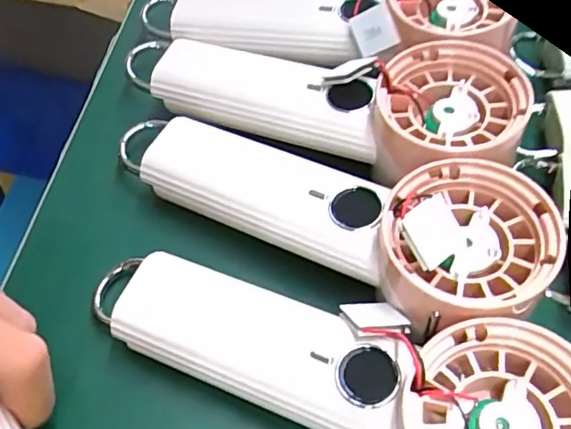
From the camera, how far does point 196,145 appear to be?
10.59 inches

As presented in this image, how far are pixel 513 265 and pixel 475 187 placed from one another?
0.117ft

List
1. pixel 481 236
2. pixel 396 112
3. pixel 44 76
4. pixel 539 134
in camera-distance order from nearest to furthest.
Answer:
pixel 481 236
pixel 396 112
pixel 539 134
pixel 44 76

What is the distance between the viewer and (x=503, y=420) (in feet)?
0.59

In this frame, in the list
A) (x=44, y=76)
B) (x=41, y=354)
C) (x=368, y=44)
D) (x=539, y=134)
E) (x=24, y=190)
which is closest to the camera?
(x=41, y=354)

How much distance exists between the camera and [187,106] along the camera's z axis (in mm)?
282

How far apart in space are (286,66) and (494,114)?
0.10 metres

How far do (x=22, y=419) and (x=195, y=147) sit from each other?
0.13 m

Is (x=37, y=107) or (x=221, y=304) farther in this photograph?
(x=37, y=107)

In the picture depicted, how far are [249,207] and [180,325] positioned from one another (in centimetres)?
5.6

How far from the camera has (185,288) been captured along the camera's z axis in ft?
0.75

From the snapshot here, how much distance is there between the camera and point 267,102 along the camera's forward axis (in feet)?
0.90

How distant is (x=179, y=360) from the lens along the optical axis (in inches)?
8.51

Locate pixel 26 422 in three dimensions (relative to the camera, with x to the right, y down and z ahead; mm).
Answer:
(-89, 72, 196)

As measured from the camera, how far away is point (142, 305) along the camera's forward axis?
222mm

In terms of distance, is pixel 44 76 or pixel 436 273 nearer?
pixel 436 273

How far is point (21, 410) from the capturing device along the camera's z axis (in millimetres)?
192

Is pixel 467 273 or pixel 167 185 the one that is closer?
pixel 467 273

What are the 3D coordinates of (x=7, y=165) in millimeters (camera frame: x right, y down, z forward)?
(-554, -98, 1137)

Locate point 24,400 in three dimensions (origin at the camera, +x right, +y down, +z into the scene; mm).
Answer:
(-86, 62, 189)

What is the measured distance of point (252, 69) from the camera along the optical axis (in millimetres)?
288

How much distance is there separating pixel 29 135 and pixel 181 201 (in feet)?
3.06

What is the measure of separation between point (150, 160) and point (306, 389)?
125mm
